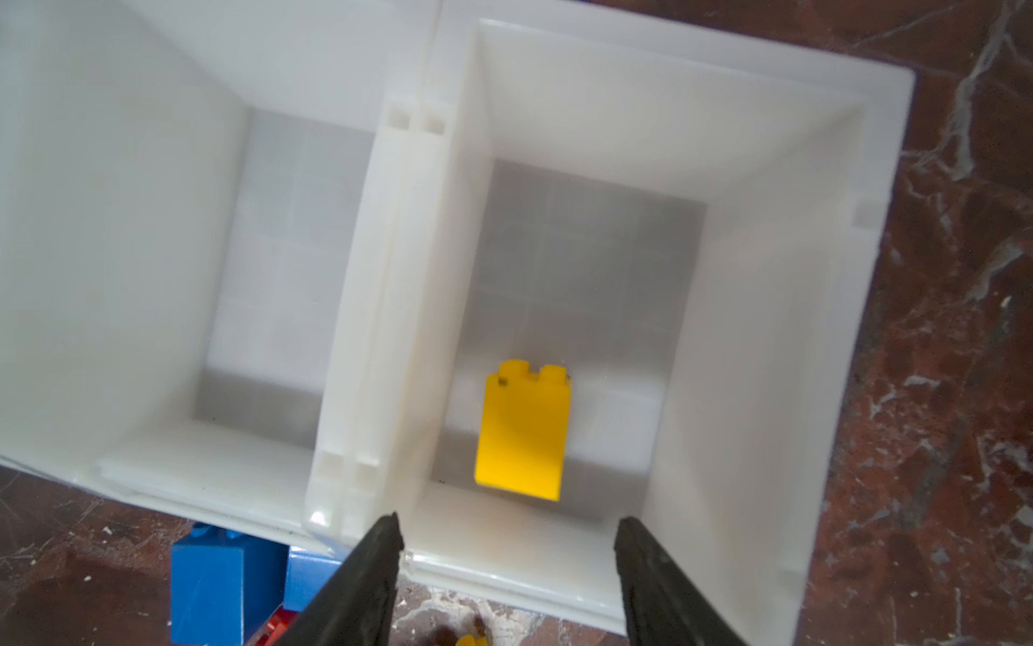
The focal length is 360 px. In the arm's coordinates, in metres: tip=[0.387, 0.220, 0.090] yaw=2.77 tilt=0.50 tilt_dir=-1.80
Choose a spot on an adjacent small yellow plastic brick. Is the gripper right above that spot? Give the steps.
Adjacent small yellow plastic brick: pixel (522, 445)
Going straight down, the gripper lands at: (509, 470)
Error right in the image ≈ 0.005 m
Error up in the image ≈ 0.009 m
Image right, in the arm's axes = (cos(yaw), sin(yaw)) = (cos(2.77), sin(2.77)) = (-0.932, 0.363)
Image up, in the arm's axes = (-sin(yaw), cos(yaw)) = (-0.363, -0.932)
Move = error right · image right + error up · image up = 0.005 · (-0.932, 0.363) + 0.009 · (-0.363, -0.932) = (-0.008, -0.007) m
New position = tip + move = (0.387, 0.220) + (-0.008, -0.007) = (0.379, 0.213) m
Length of the move = √((-0.008)² + (-0.007)²) = 0.011 m
Lined up (within 0.02 m)? 0.011 < 0.02, so yes
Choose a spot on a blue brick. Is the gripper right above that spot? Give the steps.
Blue brick: pixel (227, 566)
Going straight down, the gripper lands at: (509, 470)
Error right in the image ≈ -0.120 m
Error up in the image ≈ -0.042 m
Image right, in the arm's axes = (cos(yaw), sin(yaw)) = (cos(2.77), sin(2.77)) = (-0.932, 0.363)
Image up, in the arm's axes = (-sin(yaw), cos(yaw)) = (-0.363, -0.932)
Move = error right · image right + error up · image up = -0.120 · (-0.932, 0.363) + (-0.042) · (-0.363, -0.932) = (0.127, -0.004) m
New position = tip + move = (0.387, 0.220) + (0.127, -0.004) = (0.514, 0.216) m
Length of the move = √(0.127² + (-0.004)²) = 0.127 m
Lined up (within 0.02 m)? 0.127 ≥ 0.02, so no
